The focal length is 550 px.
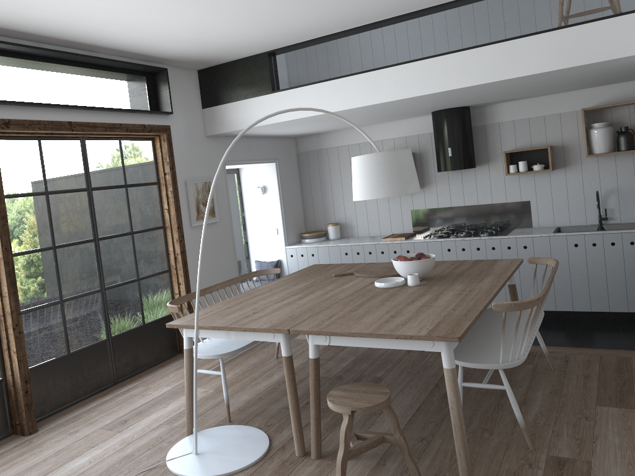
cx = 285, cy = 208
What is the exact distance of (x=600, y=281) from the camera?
5.21 meters

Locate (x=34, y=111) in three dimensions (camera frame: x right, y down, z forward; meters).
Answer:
(-1.89, -0.73, 4.11)

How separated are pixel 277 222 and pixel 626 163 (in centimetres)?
389

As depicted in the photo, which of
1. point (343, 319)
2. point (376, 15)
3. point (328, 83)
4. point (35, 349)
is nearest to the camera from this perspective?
point (343, 319)

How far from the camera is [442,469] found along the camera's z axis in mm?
2822

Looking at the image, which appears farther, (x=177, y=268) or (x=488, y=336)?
(x=177, y=268)

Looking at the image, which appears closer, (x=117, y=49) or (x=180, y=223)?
(x=117, y=49)

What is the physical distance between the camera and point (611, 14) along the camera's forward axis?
390cm

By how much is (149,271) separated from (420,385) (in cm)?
266

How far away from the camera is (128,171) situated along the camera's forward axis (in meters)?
5.04

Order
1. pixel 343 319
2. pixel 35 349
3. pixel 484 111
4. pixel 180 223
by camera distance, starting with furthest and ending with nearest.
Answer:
pixel 484 111
pixel 180 223
pixel 35 349
pixel 343 319

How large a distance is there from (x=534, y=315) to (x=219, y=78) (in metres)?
3.87

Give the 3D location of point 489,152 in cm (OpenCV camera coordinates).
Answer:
(229, -63, 615)

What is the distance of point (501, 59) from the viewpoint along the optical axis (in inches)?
167

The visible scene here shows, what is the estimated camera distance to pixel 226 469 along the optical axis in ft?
10.0

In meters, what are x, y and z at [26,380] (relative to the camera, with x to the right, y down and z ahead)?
(-1.84, 1.22, 3.89)

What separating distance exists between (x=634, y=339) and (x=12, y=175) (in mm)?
5264

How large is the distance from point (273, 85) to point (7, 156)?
246cm

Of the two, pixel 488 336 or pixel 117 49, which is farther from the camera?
pixel 117 49

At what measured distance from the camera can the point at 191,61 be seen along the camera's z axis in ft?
17.6

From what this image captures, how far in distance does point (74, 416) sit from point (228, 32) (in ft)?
10.6

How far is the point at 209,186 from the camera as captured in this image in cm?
576

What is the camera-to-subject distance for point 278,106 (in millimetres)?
5299
